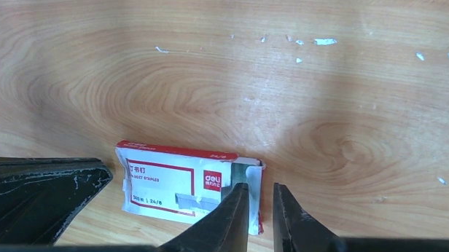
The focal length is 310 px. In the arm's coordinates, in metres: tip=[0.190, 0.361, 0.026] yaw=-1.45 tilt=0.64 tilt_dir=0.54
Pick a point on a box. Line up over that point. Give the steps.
Box: pixel (178, 182)
Spot straight below the gripper: (253, 186)
Gap right in the picture: about -0.041 m
Gap up in the picture: about -0.001 m
Picture right, in the arm's axes = (cos(yaw), sin(yaw)) = (cos(-1.45), sin(-1.45)) = (0.121, -0.993)
Picture up, in the arm's axes = (-sin(yaw), cos(yaw)) = (0.993, 0.121)
Move = gap right * picture right + gap up * picture up = -0.041 * (0.121, -0.993) + (-0.001) * (0.993, 0.121) = (-0.006, 0.041) m
New position = tip + move = (0.190, 0.361) + (-0.006, 0.041) = (0.184, 0.402) m
Length of the move = sqrt((-0.006)^2 + 0.041^2) = 0.041 m
Lined up before the move (within 0.02 m)? 0.041 >= 0.02, so no
